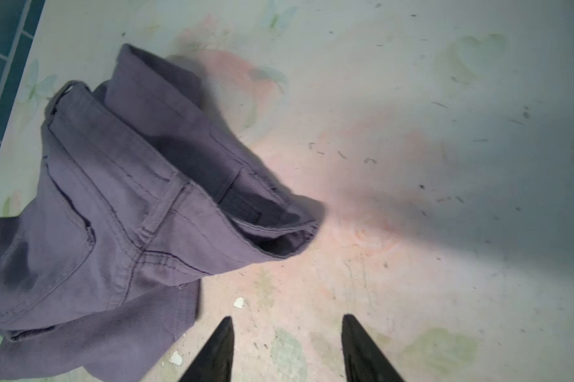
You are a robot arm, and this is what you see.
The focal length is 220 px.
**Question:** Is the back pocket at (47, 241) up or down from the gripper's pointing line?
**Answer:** Down.

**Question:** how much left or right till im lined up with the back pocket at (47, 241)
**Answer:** Left: 238 mm.

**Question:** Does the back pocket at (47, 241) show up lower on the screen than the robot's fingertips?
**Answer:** No.

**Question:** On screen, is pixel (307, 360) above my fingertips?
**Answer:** No.

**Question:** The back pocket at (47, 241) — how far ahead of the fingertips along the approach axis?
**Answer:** Approx. 114 mm.

